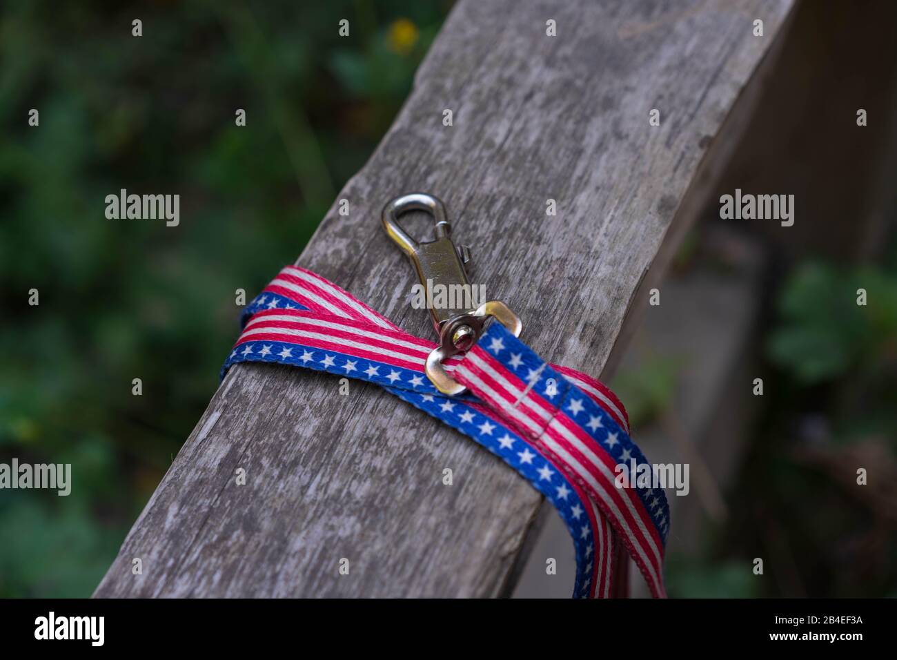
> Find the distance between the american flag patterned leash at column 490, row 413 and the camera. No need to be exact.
The depth is 35 cm.
